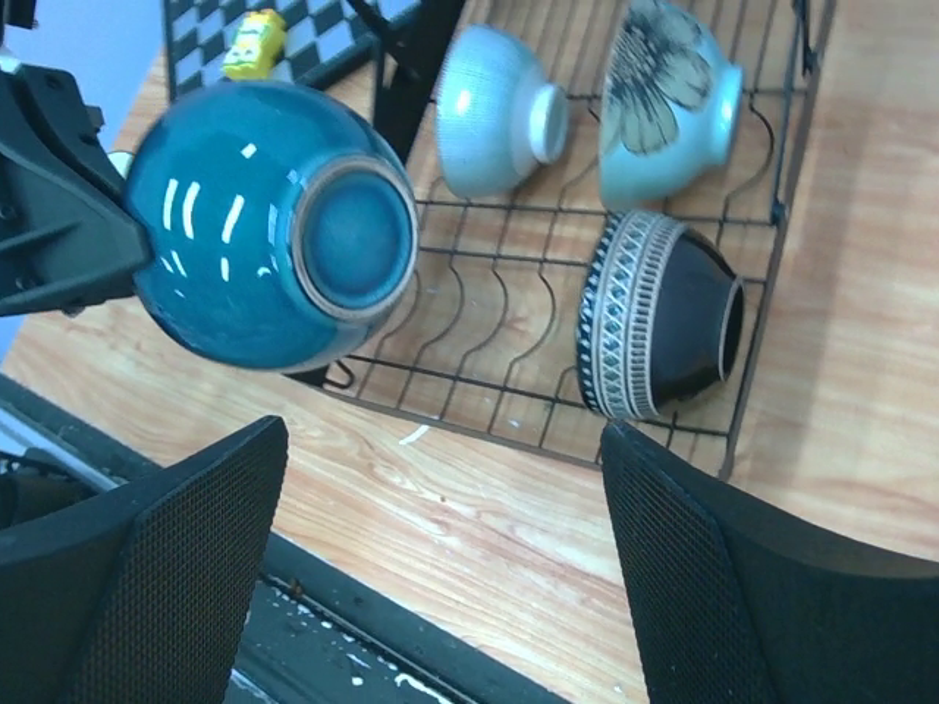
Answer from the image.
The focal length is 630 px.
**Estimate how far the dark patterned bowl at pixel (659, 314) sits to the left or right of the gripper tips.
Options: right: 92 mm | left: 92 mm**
right: 92 mm

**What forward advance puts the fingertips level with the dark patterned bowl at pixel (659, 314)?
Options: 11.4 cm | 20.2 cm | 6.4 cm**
11.4 cm

